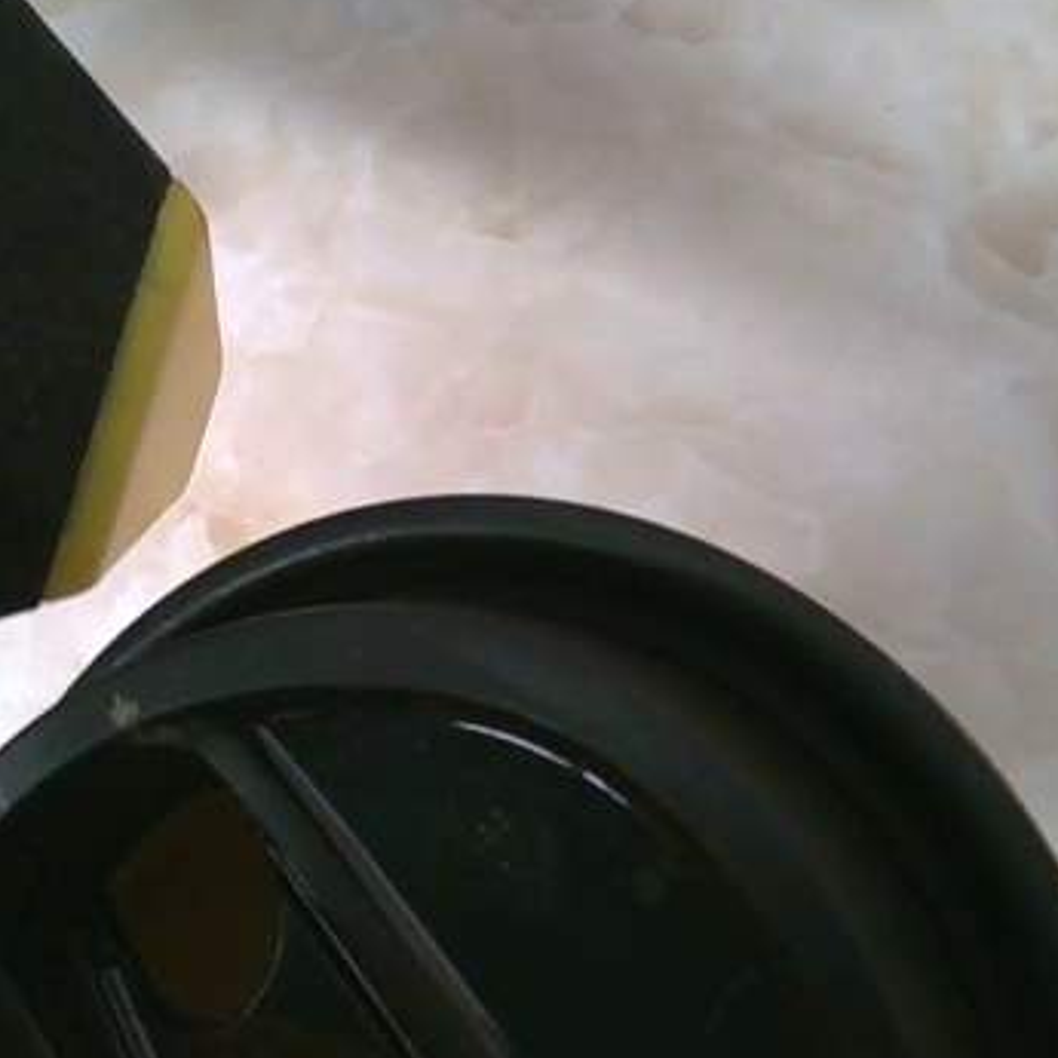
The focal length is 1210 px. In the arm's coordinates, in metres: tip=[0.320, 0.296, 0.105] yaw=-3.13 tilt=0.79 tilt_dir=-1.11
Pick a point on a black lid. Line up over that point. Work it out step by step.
Black lid: at (513, 915)
Going straight down, the gripper lands at: (493, 987)
Error right in the picture ≈ 0.010 m
Error up in the picture ≈ 0.007 m
Picture right, in the arm's axes = (cos(yaw), sin(yaw)) = (cos(-3.13), sin(-3.13)) = (-1.000, -0.012)
Picture up, in the arm's axes = (-sin(yaw), cos(yaw)) = (0.012, -1.000)
Move = error right · picture right + error up · picture up = 0.010 · (-1.000, -0.012) + 0.007 · (0.012, -1.000) = (-0.010, -0.007) m
Goal = tip + move = (0.320, 0.296) + (-0.010, -0.007) = (0.310, 0.289) m
Distance to move = √((-0.010)² + (-0.007)²) = 0.012 m
Lined up already (within 0.02 m)? 0.012 < 0.02, so yes
